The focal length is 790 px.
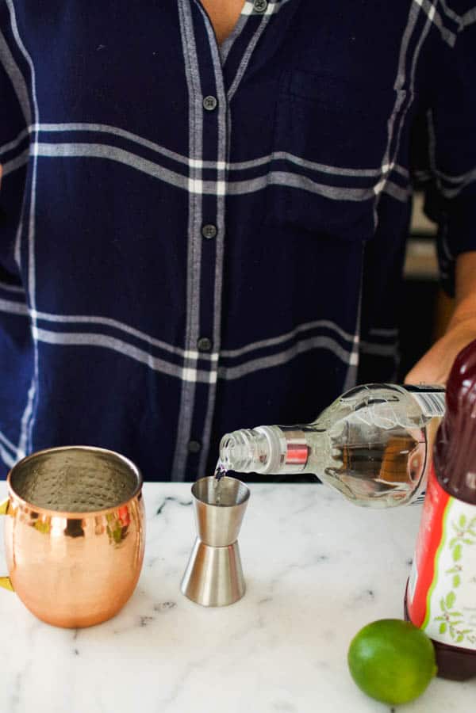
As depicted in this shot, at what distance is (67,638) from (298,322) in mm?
572

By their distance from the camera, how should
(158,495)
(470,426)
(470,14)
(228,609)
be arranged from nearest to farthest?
(470,426) → (228,609) → (158,495) → (470,14)

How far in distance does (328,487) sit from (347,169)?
0.42 meters

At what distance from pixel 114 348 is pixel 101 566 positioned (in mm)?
451

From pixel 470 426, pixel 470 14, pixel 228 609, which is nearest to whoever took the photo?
pixel 470 426

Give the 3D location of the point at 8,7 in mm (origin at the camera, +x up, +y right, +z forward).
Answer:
(414, -272, 931)

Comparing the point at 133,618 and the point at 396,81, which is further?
the point at 396,81

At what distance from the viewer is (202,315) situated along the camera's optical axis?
102 centimetres

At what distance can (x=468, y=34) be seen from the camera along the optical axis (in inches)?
40.6

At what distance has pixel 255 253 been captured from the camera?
103 cm

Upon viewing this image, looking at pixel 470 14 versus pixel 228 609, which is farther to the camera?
pixel 470 14

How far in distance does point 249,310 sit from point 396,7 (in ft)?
1.39

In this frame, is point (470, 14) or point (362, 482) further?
point (470, 14)

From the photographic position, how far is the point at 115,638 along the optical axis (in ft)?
2.17

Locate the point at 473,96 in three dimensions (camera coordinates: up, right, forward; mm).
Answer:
(348, 315, 1050)

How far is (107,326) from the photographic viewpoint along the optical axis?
1.04m

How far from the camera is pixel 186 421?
41.9 inches

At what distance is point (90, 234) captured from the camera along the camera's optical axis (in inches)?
39.2

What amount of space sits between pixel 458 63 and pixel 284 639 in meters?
0.77

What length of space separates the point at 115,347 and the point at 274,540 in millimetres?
368

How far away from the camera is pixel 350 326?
1109mm

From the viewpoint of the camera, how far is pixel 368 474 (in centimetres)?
77

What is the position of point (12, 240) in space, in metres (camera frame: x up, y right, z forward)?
(0.16, -0.30, 1.05)
